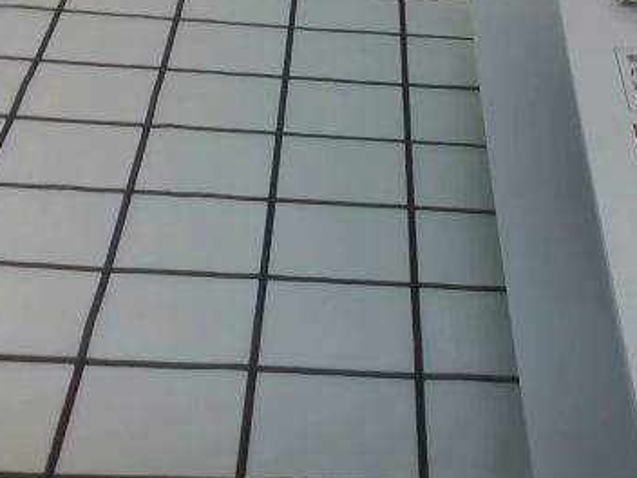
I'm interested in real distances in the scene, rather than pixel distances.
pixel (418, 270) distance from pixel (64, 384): 11.7 cm
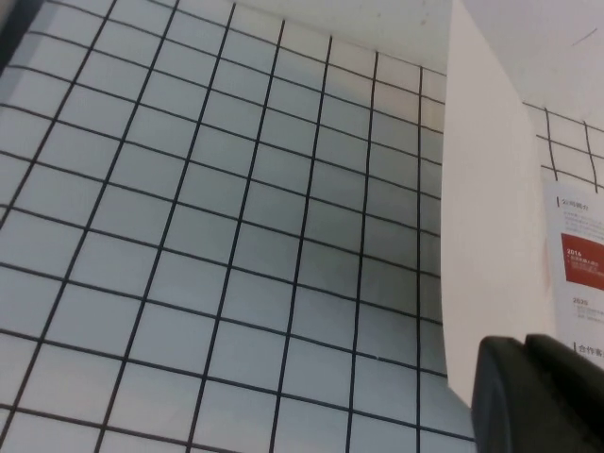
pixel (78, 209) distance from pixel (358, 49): 33.3 cm
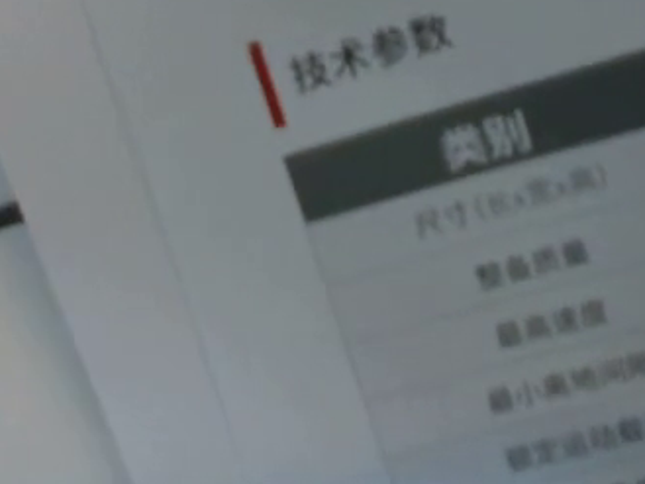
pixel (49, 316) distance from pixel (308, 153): 4.0 cm
